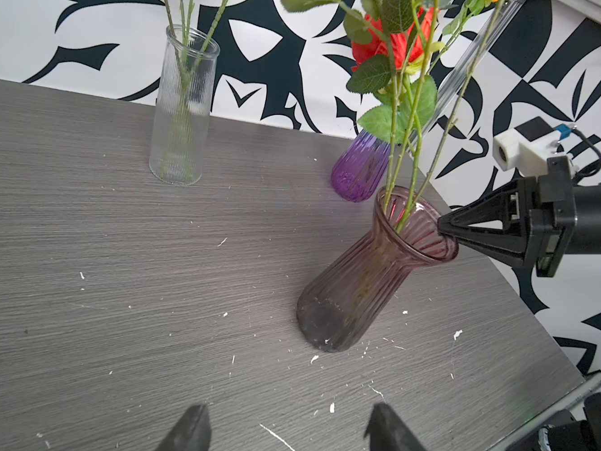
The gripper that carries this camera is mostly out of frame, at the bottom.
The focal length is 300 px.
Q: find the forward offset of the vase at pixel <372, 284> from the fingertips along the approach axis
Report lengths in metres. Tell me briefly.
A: About 0.236 m, forward only.
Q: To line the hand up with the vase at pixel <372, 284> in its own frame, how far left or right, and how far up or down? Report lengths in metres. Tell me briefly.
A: Go 0.104 m to the right and 0.102 m down.
